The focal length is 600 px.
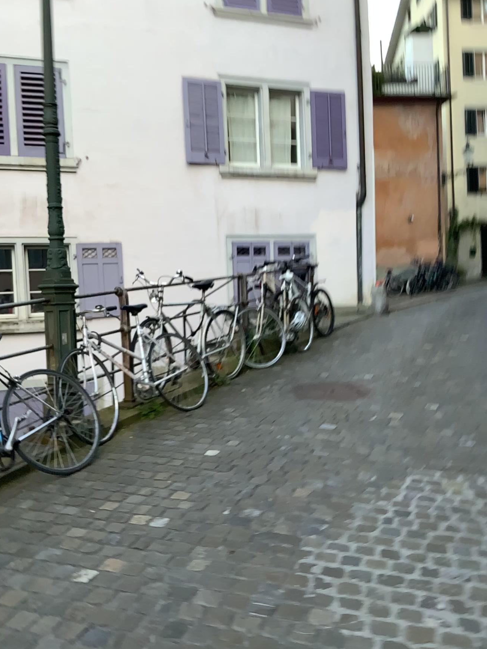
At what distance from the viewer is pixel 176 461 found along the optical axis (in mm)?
3646

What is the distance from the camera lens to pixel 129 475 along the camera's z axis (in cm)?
344

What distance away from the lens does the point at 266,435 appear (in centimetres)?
407

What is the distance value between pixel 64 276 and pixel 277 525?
2.23m

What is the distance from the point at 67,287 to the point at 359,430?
221 centimetres

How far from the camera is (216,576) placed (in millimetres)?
2385

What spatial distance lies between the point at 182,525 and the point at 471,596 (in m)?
1.26

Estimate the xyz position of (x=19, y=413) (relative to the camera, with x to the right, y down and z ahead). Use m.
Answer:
(-1.26, 0.50, 3.38)

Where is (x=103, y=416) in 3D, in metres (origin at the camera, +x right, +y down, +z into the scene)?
(-1.04, 0.69, 4.49)

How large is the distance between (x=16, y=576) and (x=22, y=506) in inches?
27.5

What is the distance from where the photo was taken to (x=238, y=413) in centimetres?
463

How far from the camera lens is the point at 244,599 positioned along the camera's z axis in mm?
2239

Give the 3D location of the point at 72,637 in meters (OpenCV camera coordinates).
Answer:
(-0.57, 1.05, 2.02)

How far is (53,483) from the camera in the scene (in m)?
3.36

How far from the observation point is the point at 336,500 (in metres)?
3.05

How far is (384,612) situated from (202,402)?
2975 millimetres

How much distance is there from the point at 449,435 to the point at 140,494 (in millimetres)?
2061

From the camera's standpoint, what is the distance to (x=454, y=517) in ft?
9.30
